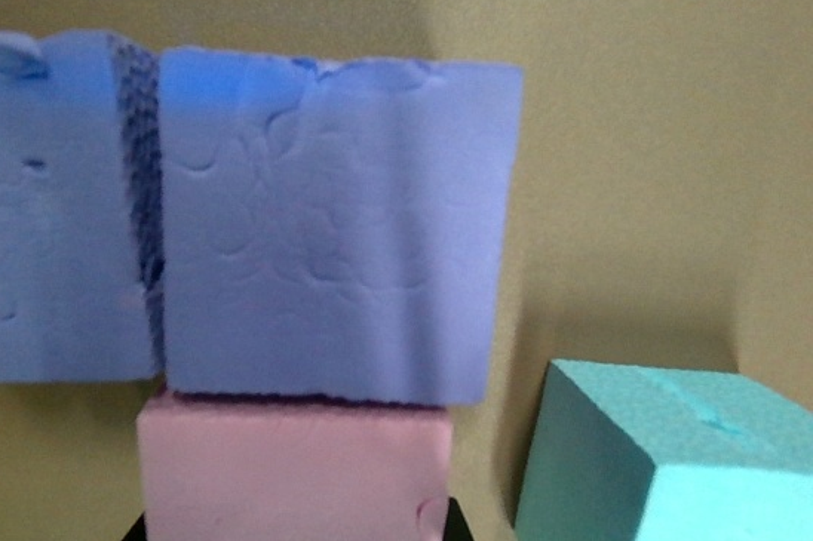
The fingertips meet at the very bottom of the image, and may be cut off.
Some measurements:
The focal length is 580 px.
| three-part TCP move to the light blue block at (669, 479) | right: 7 centimeters, up: 4 centimeters, back: 5 centimeters |
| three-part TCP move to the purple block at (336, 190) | right: 1 centimeter, up: 9 centimeters, back: 6 centimeters |
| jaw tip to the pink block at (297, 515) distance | 5 centimeters |
